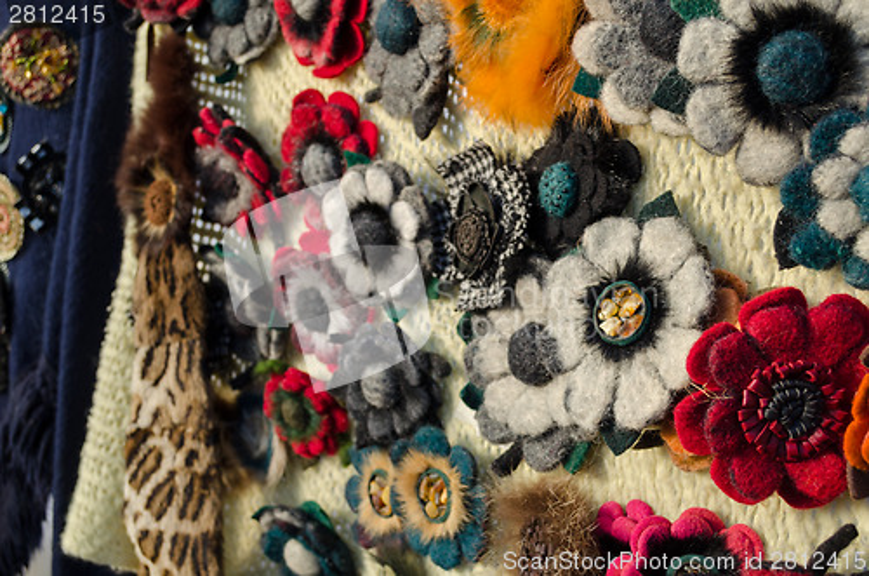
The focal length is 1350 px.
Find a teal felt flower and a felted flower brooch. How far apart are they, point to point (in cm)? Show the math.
Teal felt flower: pixel (438, 498), depth ≈ 63.7 cm
Felted flower brooch: pixel (628, 322), depth ≈ 53.9 cm
Difference in the image plane ≈ 11.4 cm
Depth difference = 63.7 − 53.9 = 9.8 cm
Straight-line distance = √(difference in the image plane² + depth difference²) = √(11.4² + 9.8²) = 15.0 cm
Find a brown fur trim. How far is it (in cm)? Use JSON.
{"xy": [162, 147], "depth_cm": 75.0}
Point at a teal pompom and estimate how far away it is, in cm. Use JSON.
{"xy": [795, 68], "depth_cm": 48.3}
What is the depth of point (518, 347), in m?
0.581
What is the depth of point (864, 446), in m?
0.469
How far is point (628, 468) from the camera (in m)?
0.572
